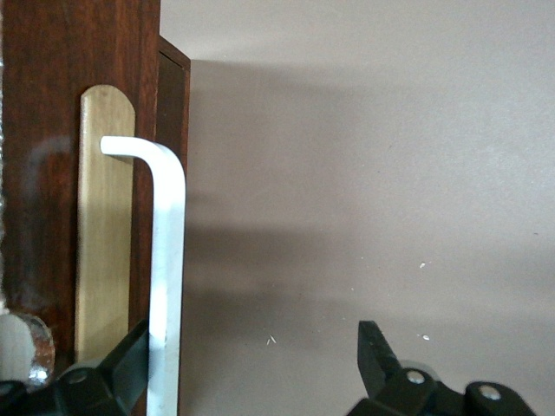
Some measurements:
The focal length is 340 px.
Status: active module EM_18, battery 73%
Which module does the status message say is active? The active module is EM_18.
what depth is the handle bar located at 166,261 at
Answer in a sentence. Looking through the camera, the handle bar located at 166,261 is about 12.1 cm away.
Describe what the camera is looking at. The view shows a dark brown wooden surface on the left with a pale bent bar mounted over a light tan strip with a rounded top. A plain greyish wall with soft shadows fills the right side. Black gripper jaws reach in from the bottom edge.
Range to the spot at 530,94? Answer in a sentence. The z-distance from the camera to the spot at 530,94 is 22.8 cm.
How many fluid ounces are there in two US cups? There are 16 US fluid ounces in two US cups.
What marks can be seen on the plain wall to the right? The wall has a few small pale specks or chips scattered on it.
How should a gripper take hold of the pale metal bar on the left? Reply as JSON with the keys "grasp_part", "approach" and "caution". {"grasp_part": "the long straight vertical section", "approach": "close the jaws from either side of the bar", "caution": "avoid knocking the jaws against the nearby wall or wood"}
